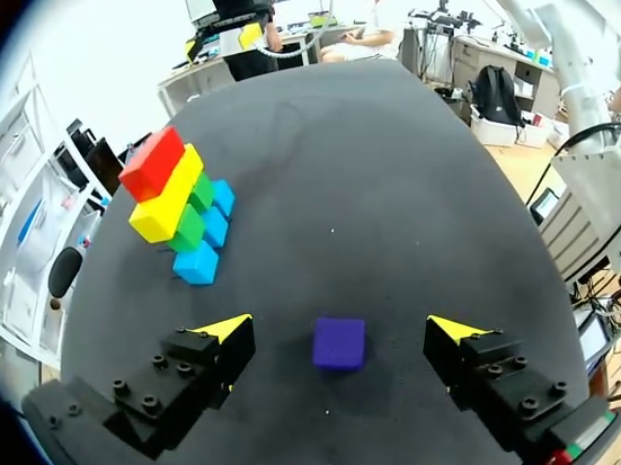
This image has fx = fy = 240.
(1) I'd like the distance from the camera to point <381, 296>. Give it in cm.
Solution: about 17.2 cm
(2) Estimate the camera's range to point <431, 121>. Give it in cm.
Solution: about 30.8 cm
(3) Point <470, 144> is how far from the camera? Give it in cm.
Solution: about 26.0 cm
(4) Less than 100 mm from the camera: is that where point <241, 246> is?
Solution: nope
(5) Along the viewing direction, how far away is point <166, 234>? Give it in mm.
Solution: about 163 mm
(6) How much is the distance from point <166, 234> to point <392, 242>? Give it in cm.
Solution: about 18.9 cm
